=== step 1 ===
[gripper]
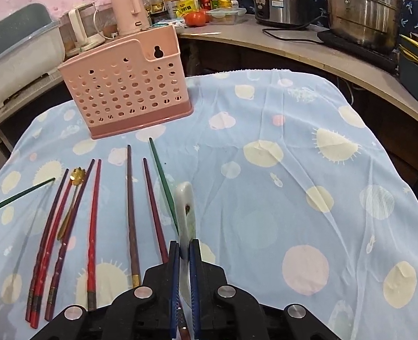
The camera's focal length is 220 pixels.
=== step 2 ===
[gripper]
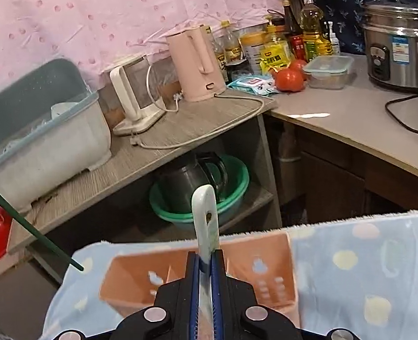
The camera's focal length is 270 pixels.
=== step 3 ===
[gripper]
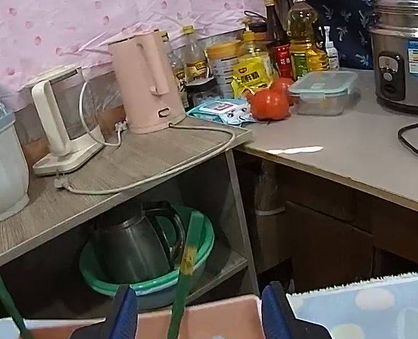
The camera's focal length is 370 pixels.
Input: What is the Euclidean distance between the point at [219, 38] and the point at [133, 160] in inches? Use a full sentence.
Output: distance from the point at [219, 38] to the point at [133, 160] is roughly 23.0 inches
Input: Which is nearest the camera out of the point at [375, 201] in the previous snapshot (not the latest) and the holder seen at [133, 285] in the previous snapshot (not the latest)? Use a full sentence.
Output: Of the point at [375, 201] in the previous snapshot (not the latest) and the holder seen at [133, 285] in the previous snapshot (not the latest), the camera is closer to the holder seen at [133, 285] in the previous snapshot (not the latest).
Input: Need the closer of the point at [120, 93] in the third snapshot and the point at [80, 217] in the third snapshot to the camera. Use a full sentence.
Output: When the point at [120, 93] in the third snapshot and the point at [80, 217] in the third snapshot are compared by distance to the camera, the closer is the point at [80, 217] in the third snapshot.
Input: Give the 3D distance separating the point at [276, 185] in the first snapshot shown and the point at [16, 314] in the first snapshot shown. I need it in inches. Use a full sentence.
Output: Between the point at [276, 185] in the first snapshot shown and the point at [16, 314] in the first snapshot shown, the distance is 13.7 inches.
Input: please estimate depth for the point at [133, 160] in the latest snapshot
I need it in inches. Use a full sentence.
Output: The estimated depth of the point at [133, 160] in the latest snapshot from the camera is 30.3 inches.
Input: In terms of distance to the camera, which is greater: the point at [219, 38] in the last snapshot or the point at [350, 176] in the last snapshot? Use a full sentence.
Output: In terms of distance to the camera, between the point at [219, 38] in the last snapshot and the point at [350, 176] in the last snapshot the larger belongs to the point at [219, 38] in the last snapshot.
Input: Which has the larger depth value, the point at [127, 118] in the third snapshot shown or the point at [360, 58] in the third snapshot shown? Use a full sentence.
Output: Of the pair the point at [127, 118] in the third snapshot shown and the point at [360, 58] in the third snapshot shown, the one farther out is the point at [360, 58] in the third snapshot shown.
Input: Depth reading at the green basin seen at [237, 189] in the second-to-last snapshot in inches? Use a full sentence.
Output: The green basin seen at [237, 189] in the second-to-last snapshot appears at a camera distance of 33.0 inches.
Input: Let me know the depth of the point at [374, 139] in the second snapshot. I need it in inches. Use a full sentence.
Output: Looking through the camera, the point at [374, 139] in the second snapshot is about 20.1 inches away.
